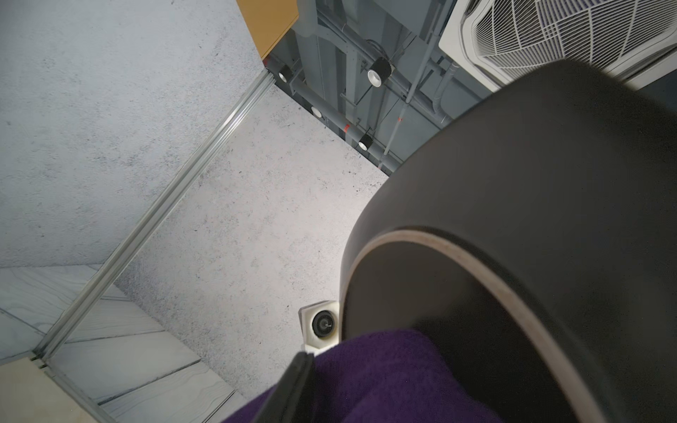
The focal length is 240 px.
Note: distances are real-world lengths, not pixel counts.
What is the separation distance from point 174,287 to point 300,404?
0.765 metres

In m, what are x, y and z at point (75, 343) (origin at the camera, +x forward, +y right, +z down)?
(0.639, -0.731, 0.308)

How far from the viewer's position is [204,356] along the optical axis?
2.155 feet

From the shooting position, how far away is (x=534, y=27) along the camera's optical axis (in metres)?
1.036

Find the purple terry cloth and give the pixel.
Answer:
[384,380]

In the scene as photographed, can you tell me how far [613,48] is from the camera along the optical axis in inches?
35.95

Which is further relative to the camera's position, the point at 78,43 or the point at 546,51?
the point at 546,51

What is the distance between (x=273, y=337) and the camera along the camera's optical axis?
0.659 metres

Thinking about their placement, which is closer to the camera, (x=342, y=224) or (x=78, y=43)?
(x=78, y=43)

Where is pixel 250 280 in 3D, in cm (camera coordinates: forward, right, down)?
(66.5, -26.7, 15.6)

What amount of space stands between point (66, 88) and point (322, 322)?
0.519 m

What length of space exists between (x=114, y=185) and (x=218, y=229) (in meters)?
0.233

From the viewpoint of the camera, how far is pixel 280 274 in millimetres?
667

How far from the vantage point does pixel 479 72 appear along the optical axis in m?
1.426

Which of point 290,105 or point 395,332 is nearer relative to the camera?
point 395,332

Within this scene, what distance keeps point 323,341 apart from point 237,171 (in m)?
0.603

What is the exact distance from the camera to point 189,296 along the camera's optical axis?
2.171 ft

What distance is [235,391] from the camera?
25.80 inches
